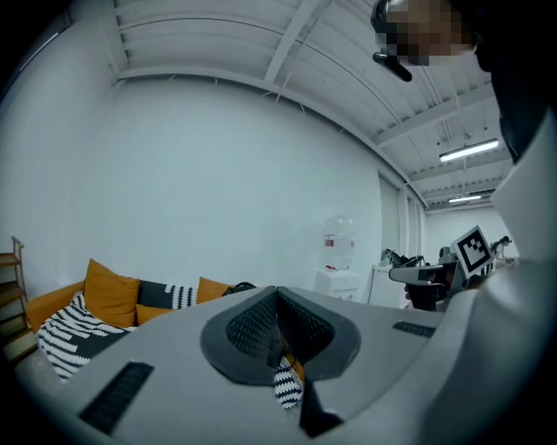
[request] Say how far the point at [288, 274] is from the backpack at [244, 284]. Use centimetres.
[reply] roughly 47.1 cm
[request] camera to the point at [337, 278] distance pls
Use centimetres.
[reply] roughly 89.6 cm
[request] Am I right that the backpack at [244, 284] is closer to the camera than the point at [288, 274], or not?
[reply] yes
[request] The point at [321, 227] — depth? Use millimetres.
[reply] roughly 1298 mm
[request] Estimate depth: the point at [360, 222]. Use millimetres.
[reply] roughly 1569 mm
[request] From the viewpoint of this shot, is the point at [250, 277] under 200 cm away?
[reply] yes
